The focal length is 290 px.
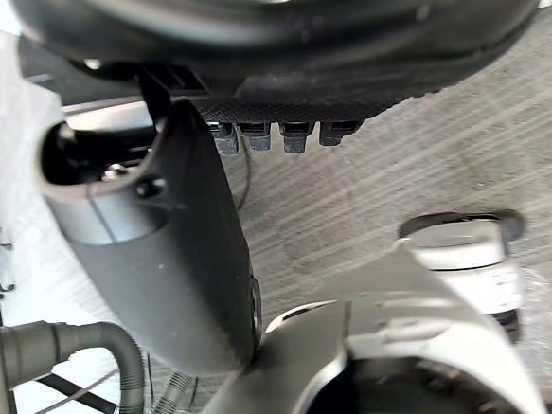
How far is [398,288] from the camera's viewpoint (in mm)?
154

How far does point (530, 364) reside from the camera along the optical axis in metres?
0.511

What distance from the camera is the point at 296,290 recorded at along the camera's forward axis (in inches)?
30.98

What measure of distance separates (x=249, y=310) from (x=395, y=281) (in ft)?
0.372

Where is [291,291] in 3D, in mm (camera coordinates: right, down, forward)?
(43, 237, 800)

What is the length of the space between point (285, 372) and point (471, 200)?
0.588 metres

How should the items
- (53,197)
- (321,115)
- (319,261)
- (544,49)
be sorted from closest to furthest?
1. (53,197)
2. (321,115)
3. (544,49)
4. (319,261)

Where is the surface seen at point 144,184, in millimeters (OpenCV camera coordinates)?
(-21, -4, 45)

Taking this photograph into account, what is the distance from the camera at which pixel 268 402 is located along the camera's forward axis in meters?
0.085

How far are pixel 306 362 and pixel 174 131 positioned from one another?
3.58 inches

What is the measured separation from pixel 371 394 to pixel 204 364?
69 millimetres

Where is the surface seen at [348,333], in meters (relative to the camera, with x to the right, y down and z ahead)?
(0.030, 0.052, 0.117)

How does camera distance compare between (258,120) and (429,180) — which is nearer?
(258,120)

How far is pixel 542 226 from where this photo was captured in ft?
1.619

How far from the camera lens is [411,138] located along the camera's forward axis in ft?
1.981

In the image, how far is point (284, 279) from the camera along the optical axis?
2.661ft

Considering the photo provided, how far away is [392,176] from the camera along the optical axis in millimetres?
628

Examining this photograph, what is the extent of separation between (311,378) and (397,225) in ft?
1.927

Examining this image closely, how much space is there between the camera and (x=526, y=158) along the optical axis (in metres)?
0.501

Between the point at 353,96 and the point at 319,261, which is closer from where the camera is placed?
the point at 353,96

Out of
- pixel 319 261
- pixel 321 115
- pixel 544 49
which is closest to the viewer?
pixel 321 115

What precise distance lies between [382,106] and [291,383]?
8.8 cm

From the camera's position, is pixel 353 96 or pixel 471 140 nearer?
pixel 353 96
